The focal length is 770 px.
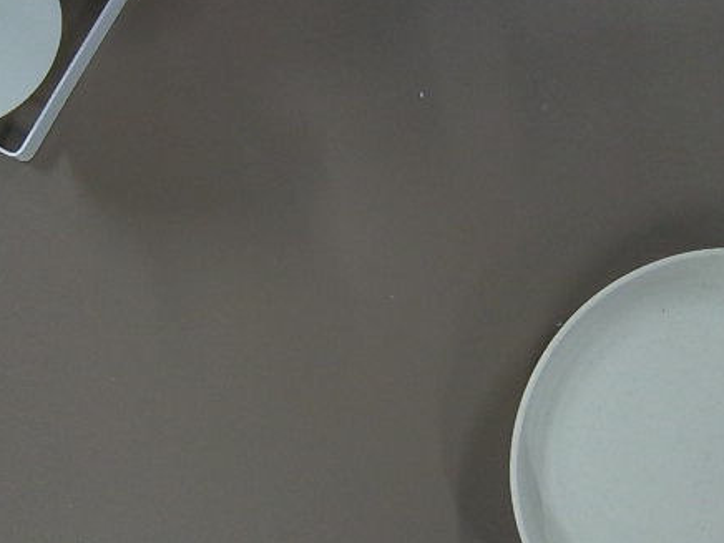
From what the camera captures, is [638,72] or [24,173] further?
[638,72]

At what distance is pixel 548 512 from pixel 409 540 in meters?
0.067

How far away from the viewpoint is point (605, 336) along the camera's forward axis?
36.9 centimetres

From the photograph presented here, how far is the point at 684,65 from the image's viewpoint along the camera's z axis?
1.250ft

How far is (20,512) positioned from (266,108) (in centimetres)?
21.9

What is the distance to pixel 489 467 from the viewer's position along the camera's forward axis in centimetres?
37.0

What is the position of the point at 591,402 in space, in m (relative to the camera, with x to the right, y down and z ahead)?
(0.110, 0.063, 0.371)

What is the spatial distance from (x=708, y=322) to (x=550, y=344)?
8.9 cm

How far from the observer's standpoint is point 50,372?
353 millimetres

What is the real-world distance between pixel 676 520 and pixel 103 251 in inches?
11.86

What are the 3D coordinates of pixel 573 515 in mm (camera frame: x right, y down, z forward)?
(101, 116, 369)

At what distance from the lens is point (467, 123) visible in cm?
37.2

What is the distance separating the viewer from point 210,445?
1.173 feet

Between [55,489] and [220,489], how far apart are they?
0.248 feet

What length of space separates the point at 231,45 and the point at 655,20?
0.205 meters

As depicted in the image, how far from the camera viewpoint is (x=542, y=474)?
366 mm

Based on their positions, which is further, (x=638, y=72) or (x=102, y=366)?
(x=638, y=72)

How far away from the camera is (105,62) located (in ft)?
1.181

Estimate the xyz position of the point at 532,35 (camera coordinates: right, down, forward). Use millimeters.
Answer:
(82, -113, 376)

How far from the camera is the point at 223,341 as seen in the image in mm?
360

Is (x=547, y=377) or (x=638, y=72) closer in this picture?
(x=547, y=377)
